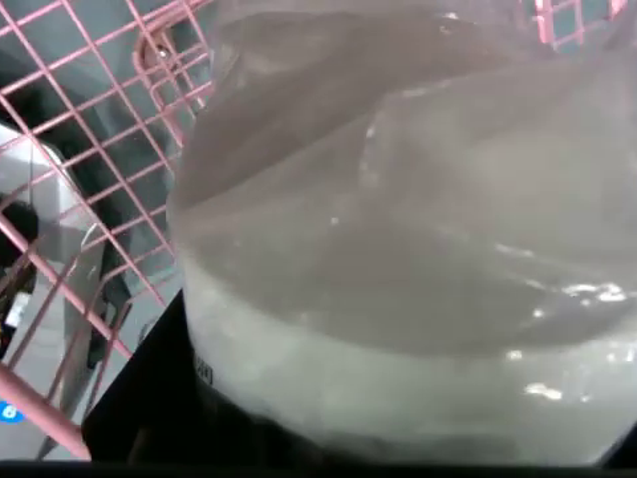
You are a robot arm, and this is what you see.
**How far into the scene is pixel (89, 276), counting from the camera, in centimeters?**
70.1 centimeters

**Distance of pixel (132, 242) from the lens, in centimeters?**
76.6 centimeters

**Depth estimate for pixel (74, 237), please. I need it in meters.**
0.624 meters

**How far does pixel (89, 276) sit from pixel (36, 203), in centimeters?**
16.1 centimeters

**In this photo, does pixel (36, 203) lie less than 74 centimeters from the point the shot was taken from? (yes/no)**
yes

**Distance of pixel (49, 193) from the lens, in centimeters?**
57.3 centimeters

